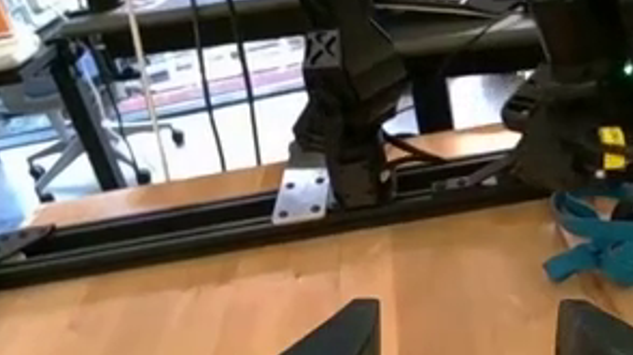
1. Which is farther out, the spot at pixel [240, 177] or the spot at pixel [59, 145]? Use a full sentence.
Between the spot at pixel [240, 177] and the spot at pixel [59, 145], the greater distance from the camera belongs to the spot at pixel [59, 145].
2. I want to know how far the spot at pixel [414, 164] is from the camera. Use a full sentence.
The estimated depth of the spot at pixel [414, 164] from the camera is 0.687 m.
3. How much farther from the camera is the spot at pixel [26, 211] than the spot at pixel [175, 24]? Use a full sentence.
In this image, the spot at pixel [26, 211] is behind the spot at pixel [175, 24] by roughly 2.034 m.
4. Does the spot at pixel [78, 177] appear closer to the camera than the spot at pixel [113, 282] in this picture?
no
